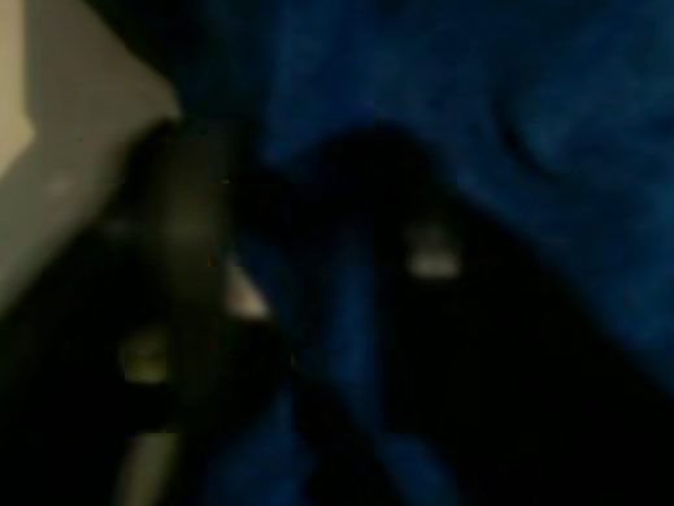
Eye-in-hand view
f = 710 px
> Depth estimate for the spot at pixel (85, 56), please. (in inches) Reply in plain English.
The estimated depth of the spot at pixel (85, 56) from the camera is 4.7 inches.
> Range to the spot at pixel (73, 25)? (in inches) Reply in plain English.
Along the camera's viewing axis, the spot at pixel (73, 25) is 4.7 inches out.
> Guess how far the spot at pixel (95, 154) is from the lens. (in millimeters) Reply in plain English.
The spot at pixel (95, 154) has a depth from the camera of 124 millimeters.
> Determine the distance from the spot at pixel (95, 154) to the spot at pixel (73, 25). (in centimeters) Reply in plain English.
The estimated distance from the spot at pixel (73, 25) to the spot at pixel (95, 154) is 2.2 centimeters.
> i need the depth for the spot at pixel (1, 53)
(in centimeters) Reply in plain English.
Relative to the camera, the spot at pixel (1, 53) sits at a depth of 12.2 centimeters.
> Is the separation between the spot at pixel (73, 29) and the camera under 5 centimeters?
no
